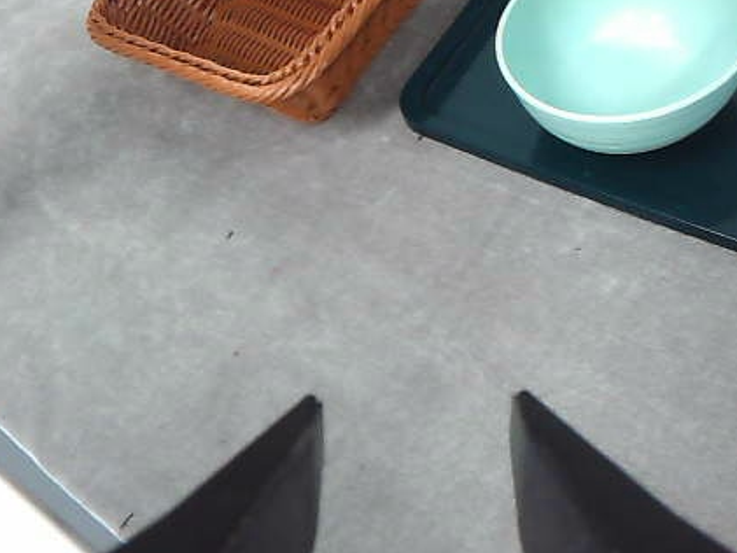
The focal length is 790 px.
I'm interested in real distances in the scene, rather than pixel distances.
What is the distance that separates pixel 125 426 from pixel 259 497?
0.35 metres

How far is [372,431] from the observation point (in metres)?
0.36

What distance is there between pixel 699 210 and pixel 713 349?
6.8 centimetres

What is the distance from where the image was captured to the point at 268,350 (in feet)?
1.33

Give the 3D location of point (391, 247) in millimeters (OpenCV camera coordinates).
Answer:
(12, -15, 413)

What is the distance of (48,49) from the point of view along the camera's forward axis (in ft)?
2.02

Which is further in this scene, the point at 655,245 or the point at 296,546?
the point at 655,245

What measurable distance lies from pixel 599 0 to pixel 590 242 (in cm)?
13.3

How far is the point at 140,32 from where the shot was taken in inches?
20.60

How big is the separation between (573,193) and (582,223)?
0.74 inches

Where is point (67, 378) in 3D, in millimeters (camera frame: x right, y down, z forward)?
(-163, 55, 444)

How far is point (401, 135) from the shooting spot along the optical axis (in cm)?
45.0

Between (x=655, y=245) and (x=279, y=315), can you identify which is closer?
(x=655, y=245)

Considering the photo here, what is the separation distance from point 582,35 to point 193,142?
0.25 meters

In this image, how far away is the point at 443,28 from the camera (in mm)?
483

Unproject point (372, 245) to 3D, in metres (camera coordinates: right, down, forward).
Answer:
(0.002, -0.016, 0.418)

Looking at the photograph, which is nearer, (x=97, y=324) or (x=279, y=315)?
(x=279, y=315)

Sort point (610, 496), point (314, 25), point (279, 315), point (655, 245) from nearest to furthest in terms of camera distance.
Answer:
point (610, 496)
point (655, 245)
point (279, 315)
point (314, 25)

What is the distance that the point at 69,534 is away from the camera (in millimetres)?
398

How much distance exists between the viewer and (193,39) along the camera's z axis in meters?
0.54

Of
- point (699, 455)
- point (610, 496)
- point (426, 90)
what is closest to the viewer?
point (610, 496)

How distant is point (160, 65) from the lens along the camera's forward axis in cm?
45.9

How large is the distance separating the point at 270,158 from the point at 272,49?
82 millimetres
